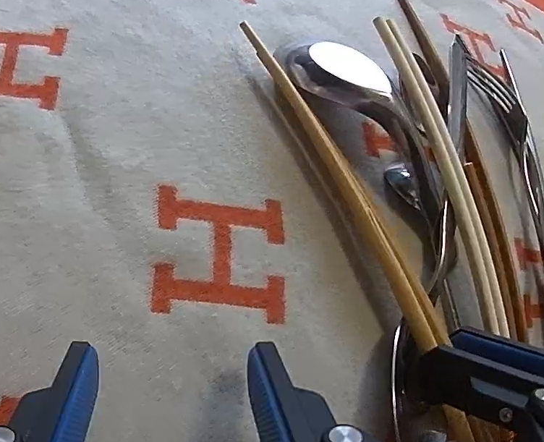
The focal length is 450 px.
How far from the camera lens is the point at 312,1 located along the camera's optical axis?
21.7cm

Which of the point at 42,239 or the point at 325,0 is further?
the point at 325,0

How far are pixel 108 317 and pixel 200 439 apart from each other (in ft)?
0.162

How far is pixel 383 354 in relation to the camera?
15.9cm

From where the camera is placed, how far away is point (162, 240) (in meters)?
0.146

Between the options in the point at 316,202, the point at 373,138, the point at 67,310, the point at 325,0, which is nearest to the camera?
the point at 67,310

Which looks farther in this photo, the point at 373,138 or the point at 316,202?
the point at 373,138

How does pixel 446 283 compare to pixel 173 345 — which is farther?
pixel 446 283

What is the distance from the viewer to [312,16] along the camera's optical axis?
0.695 feet

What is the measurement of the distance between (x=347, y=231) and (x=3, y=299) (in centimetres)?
12.7

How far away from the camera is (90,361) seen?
0.106m

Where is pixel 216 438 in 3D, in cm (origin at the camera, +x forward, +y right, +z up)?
(13.0, -1.5, -6.9)

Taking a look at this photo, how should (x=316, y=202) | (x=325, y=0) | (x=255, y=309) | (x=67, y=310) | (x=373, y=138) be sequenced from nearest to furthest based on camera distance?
(x=67, y=310)
(x=255, y=309)
(x=316, y=202)
(x=373, y=138)
(x=325, y=0)

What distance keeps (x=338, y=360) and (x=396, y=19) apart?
19.1cm

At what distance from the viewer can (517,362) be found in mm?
135

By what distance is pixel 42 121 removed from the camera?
0.481ft

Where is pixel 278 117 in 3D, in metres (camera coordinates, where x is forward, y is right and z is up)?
(0.180, 0.004, 0.042)

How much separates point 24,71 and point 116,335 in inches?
4.40

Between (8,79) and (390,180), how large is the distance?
0.531ft

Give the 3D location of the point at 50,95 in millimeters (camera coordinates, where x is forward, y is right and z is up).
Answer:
(152, -84, 50)

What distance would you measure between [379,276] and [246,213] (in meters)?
0.058

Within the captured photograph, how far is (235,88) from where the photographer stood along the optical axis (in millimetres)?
179

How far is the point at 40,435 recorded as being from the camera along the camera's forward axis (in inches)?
2.81
